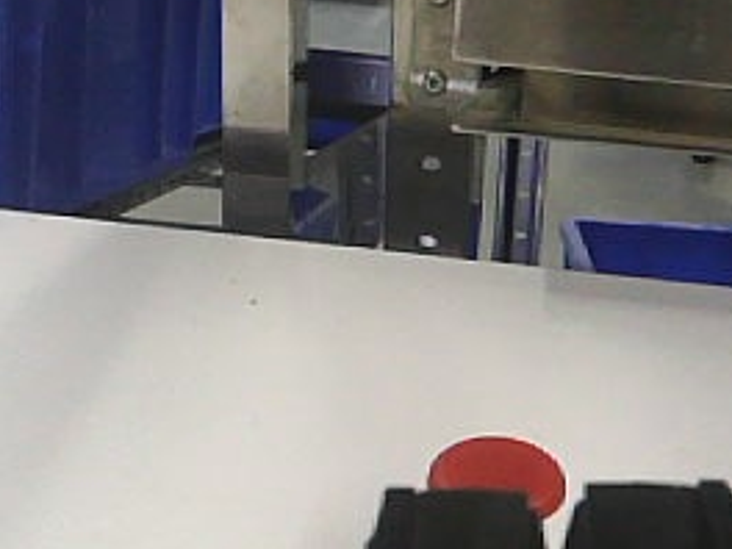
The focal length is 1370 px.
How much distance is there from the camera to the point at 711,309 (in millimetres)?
622

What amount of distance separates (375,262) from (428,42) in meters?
0.144

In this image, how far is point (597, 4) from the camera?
0.580m

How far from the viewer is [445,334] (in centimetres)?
59.8

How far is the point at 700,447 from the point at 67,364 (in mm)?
254

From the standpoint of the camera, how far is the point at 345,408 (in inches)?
21.37

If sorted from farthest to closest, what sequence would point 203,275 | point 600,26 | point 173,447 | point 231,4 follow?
point 231,4, point 203,275, point 600,26, point 173,447

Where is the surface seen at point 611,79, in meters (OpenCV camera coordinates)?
(0.110, -0.088, 0.605)

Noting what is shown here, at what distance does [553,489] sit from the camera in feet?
1.245

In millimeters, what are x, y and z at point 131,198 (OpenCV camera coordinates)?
(-159, -53, 971)

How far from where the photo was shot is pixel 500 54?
0.597 meters

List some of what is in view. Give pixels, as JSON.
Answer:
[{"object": "red button", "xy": [500, 472]}]

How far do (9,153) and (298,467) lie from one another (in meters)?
0.359

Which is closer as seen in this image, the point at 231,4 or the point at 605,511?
the point at 605,511

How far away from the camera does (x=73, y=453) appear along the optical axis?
1.693ft

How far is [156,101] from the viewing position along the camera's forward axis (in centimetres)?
99.0

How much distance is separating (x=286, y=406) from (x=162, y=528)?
86mm
